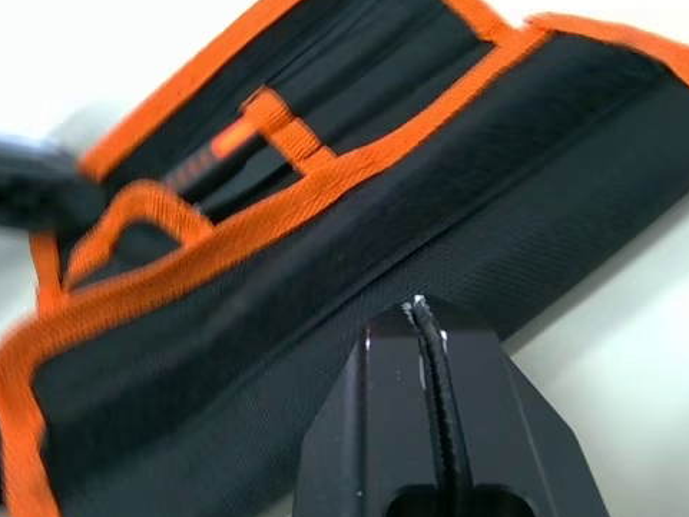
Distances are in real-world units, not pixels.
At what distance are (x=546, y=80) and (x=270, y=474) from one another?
9.9 cm

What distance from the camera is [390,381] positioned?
0.068 metres

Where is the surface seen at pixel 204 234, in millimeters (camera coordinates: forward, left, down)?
(149, 37, -6)

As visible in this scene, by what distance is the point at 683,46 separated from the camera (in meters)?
0.117

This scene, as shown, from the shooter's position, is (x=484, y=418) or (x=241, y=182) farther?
(x=241, y=182)

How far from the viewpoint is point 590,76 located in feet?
0.384

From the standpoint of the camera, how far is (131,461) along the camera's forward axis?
0.115 m

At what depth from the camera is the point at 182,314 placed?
127 millimetres

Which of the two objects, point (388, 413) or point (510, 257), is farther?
point (510, 257)

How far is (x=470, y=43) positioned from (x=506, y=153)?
0.184 ft

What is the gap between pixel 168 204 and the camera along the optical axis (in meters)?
0.160

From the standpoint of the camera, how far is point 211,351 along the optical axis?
0.394ft

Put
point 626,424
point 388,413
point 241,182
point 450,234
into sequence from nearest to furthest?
point 388,413
point 626,424
point 450,234
point 241,182

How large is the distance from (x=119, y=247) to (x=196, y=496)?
0.080 meters

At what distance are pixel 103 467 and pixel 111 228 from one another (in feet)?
0.241

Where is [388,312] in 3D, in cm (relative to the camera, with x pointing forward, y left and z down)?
(9.8, -0.8, 1.0)

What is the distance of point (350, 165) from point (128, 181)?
3.22 inches

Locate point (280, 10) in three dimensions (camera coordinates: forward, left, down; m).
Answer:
(0.187, 0.021, -0.081)

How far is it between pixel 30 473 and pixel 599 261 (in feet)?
0.401

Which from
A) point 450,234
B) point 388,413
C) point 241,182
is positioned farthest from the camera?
point 241,182

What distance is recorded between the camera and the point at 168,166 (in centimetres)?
17.6

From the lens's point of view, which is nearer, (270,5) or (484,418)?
(484,418)

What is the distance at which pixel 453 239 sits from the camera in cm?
11.5
